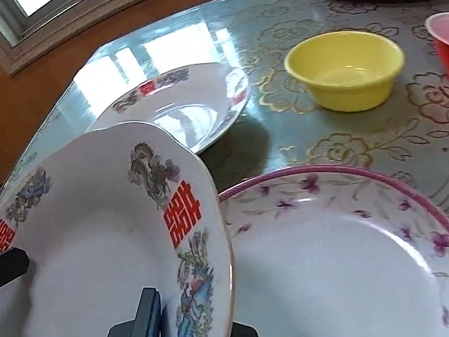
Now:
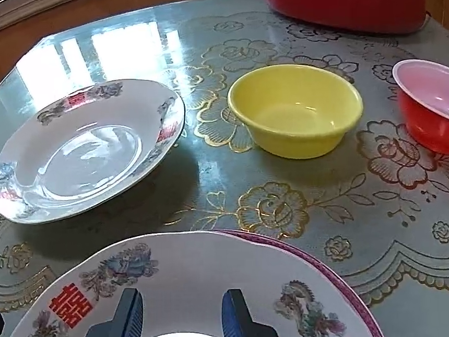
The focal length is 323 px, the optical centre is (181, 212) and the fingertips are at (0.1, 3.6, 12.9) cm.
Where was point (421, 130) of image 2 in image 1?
out of view
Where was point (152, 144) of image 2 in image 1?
[225, 111]
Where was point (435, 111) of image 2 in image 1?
out of view
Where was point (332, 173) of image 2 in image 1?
[388, 121]
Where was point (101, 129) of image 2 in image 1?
[174, 110]
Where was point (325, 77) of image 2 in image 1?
[367, 38]
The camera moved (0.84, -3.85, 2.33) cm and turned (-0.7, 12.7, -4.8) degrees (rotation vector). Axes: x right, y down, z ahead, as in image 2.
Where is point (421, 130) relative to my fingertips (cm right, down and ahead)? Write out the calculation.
In image 1: out of view, so can't triangulate
Depth by eye ≈ 22.7 cm
Right of the camera ≈ 21.8 cm
Down from the camera ≈ -7.5 cm
Offset = (right, down, depth) − fingertips = (21.8, -7.5, 22.7) − (0.1, 3.6, 12.9) = (21.7, -11.1, 9.8) cm
Between the fingers? no
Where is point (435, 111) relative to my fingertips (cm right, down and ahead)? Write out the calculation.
In image 1: out of view, so can't triangulate
Depth by eye ≈ 19.2 cm
Right of the camera ≈ 20.7 cm
Down from the camera ≈ -8.3 cm
Offset = (right, down, depth) − fingertips = (20.7, -8.3, 19.2) − (0.1, 3.6, 12.9) = (20.6, -11.9, 6.3) cm
Between the fingers? no
